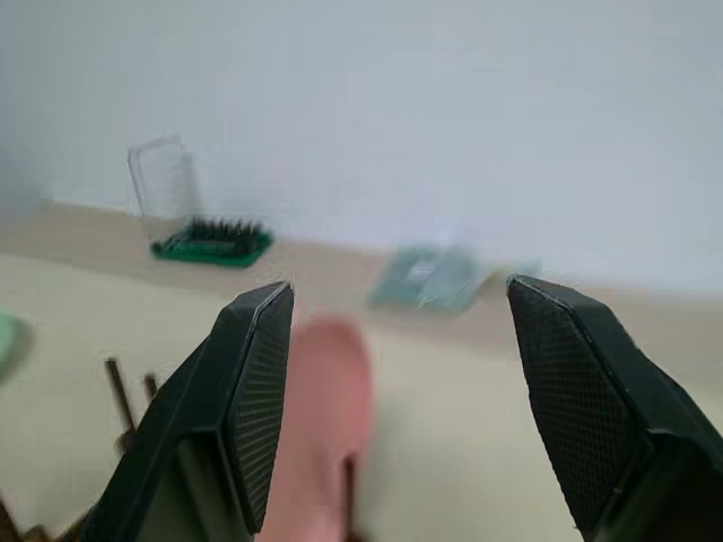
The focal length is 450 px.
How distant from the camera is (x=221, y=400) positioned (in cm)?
6.1

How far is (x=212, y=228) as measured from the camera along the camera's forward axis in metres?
0.730

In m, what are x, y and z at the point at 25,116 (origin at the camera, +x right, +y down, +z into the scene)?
(-0.596, -0.278, 0.796)

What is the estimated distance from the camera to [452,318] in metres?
0.520

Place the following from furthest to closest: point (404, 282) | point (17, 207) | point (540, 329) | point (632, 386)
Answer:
point (17, 207) → point (404, 282) → point (540, 329) → point (632, 386)

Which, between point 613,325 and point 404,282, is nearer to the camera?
point 613,325

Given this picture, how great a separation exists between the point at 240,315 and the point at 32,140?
95.7cm

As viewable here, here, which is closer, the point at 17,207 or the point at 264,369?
the point at 264,369

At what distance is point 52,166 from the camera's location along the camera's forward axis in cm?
80.8

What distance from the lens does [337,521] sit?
0.838 ft

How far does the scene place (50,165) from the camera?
0.809m

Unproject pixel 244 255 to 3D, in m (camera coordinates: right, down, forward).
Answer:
(-0.169, -0.023, 0.679)

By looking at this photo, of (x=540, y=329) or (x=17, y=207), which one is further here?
(x=17, y=207)

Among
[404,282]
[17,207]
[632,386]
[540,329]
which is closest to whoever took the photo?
[632,386]

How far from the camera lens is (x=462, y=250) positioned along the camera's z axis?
23.97 inches

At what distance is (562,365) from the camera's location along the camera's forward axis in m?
0.075

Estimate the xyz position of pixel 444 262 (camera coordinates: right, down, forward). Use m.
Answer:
(0.121, -0.011, 0.606)

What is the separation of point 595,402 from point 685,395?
11 millimetres

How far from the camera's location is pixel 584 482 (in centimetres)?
6.9

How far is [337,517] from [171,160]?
64.4 cm

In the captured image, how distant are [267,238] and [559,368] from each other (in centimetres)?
66.9
